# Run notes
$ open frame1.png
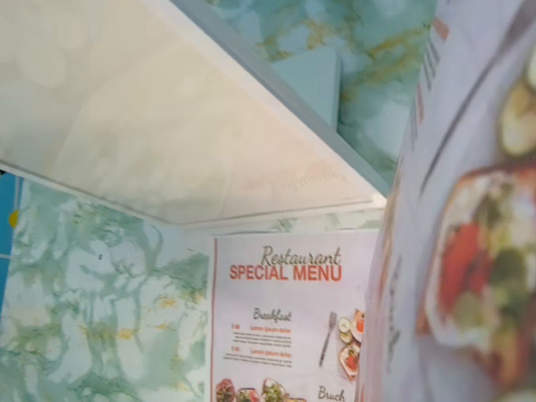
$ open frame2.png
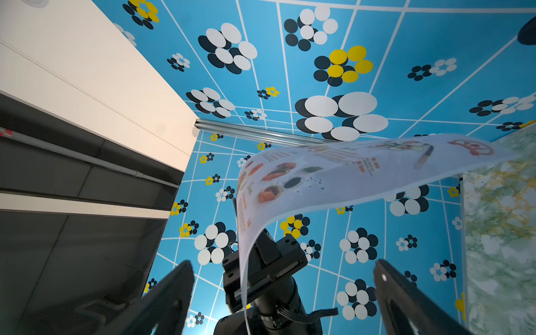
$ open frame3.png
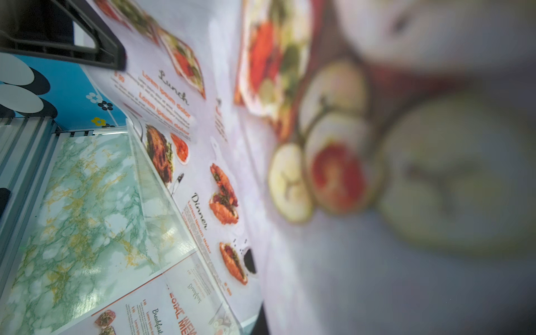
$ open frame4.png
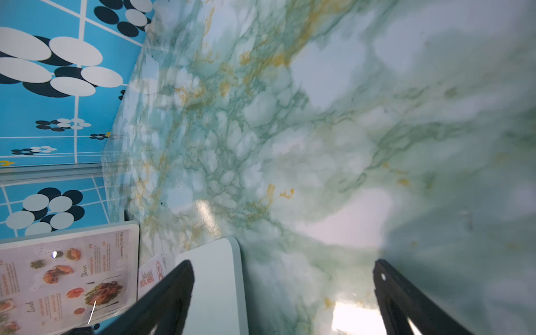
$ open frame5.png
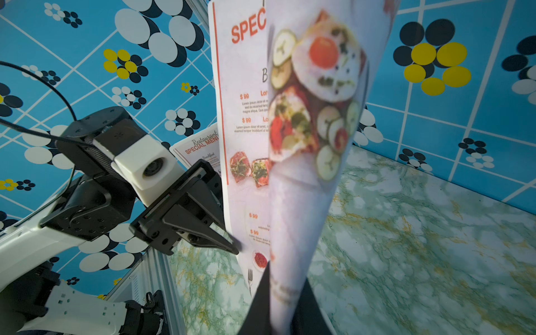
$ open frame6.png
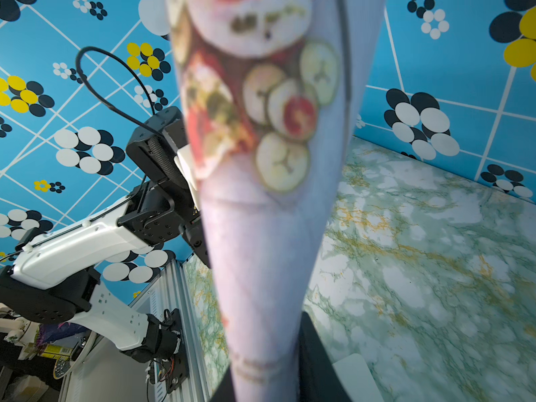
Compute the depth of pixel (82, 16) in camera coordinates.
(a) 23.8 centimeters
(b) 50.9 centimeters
(b)
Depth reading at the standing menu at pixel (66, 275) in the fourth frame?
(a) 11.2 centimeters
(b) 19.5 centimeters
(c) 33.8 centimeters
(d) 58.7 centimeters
(c)
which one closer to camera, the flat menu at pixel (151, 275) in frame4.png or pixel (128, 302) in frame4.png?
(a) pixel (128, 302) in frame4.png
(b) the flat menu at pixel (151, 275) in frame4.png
(b)
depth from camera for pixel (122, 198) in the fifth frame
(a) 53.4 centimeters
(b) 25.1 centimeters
(b)
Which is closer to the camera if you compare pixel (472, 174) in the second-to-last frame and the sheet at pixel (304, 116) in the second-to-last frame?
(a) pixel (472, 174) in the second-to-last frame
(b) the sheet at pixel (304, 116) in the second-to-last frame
(b)
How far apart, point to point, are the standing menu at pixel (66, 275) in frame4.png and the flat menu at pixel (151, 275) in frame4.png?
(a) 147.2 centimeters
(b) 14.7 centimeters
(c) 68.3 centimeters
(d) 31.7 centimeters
(b)
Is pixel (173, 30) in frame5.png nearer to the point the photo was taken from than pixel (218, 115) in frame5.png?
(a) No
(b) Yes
(a)
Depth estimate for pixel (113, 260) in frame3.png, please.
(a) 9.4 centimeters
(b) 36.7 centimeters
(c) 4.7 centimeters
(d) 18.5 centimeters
(b)
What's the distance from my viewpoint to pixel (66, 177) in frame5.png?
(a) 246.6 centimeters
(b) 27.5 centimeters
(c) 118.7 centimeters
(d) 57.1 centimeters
(d)
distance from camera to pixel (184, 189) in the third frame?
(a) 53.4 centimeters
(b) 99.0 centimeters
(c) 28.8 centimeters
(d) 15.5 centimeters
(d)
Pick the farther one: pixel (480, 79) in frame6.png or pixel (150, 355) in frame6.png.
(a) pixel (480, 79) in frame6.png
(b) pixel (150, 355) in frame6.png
(b)
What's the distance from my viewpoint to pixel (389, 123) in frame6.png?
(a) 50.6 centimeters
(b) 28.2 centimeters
(a)
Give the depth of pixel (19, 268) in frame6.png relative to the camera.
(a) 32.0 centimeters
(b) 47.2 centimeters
(a)
